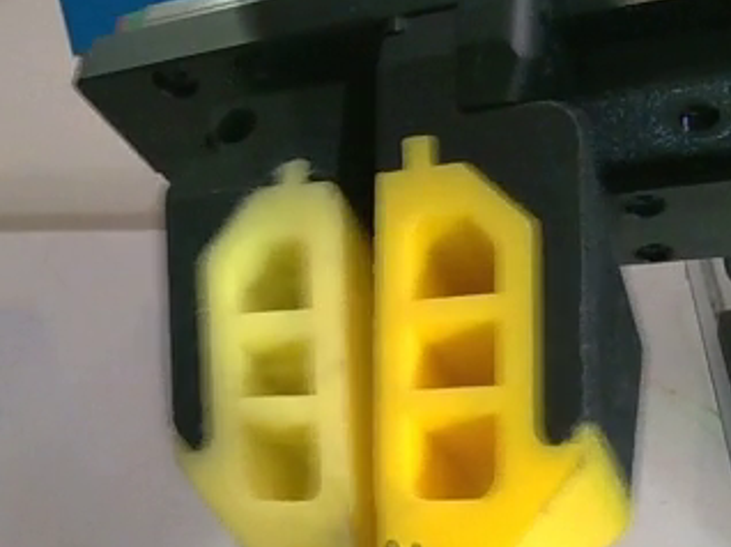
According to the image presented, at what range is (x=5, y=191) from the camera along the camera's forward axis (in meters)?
0.857

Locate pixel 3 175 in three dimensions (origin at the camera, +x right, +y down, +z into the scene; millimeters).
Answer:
(-335, -90, 850)

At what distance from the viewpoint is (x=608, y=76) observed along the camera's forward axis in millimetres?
130

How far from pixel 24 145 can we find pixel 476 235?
31.53 inches

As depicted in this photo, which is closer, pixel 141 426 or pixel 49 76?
pixel 141 426

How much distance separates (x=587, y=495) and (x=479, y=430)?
0.047 feet

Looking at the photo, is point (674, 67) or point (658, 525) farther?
point (658, 525)

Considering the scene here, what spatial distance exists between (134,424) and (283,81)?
1.376 feet

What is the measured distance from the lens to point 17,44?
79.2cm

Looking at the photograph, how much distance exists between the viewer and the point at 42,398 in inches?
21.60

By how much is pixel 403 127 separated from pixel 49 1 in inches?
29.02

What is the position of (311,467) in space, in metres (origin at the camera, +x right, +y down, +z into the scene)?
(-0.007, 0.025, 0.116)

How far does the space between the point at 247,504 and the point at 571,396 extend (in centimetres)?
4.3

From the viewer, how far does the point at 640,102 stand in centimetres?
12.9

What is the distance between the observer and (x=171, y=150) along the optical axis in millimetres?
143

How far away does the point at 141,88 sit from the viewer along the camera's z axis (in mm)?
134

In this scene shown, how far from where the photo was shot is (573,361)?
0.324ft

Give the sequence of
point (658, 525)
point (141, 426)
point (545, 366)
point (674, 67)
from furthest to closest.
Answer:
1. point (141, 426)
2. point (658, 525)
3. point (674, 67)
4. point (545, 366)

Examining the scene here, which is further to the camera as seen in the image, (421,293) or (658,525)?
(658,525)

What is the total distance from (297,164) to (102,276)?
59.6 cm

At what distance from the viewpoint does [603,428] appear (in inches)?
3.97

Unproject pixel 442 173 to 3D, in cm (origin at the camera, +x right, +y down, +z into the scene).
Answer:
(0.9, -1.2, 10.9)

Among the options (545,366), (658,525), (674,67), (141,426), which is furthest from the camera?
(141,426)
